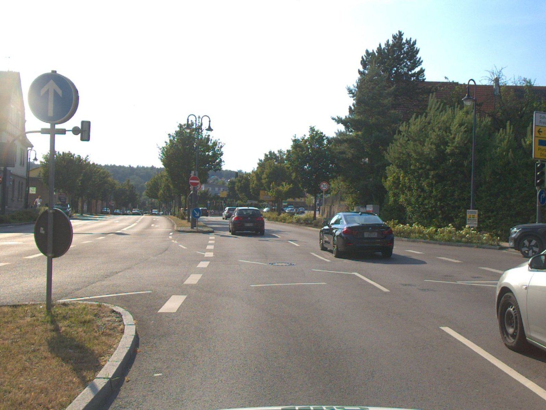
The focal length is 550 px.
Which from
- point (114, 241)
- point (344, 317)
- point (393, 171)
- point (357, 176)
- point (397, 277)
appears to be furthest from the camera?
point (357, 176)

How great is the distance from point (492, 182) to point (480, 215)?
170 cm

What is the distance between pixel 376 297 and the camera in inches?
369

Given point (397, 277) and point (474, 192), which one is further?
point (474, 192)

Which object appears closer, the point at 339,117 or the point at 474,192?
the point at 474,192

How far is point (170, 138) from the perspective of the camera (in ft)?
148

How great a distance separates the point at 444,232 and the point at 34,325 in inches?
807

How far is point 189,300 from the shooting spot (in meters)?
8.94

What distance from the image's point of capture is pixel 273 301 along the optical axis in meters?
8.84

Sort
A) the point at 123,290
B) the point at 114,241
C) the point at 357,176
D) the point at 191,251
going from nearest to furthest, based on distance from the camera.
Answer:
the point at 123,290
the point at 191,251
the point at 114,241
the point at 357,176

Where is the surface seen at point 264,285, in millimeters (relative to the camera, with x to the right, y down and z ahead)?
(-169, 1482, 10690)

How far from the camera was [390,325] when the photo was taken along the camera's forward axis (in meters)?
7.08

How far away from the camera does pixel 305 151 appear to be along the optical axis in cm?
4157

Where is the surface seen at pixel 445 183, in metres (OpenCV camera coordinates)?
(9.11, -1.07, 28.81)

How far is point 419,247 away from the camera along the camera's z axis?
21870mm

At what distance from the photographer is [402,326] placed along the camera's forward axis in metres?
7.04

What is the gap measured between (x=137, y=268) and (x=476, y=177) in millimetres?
18765

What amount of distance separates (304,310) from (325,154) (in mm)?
32118

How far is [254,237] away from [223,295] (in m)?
17.8

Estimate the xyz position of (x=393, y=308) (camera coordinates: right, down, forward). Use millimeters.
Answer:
(1842, 1504, 8359)

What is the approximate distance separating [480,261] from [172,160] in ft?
104

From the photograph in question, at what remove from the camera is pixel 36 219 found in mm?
42725
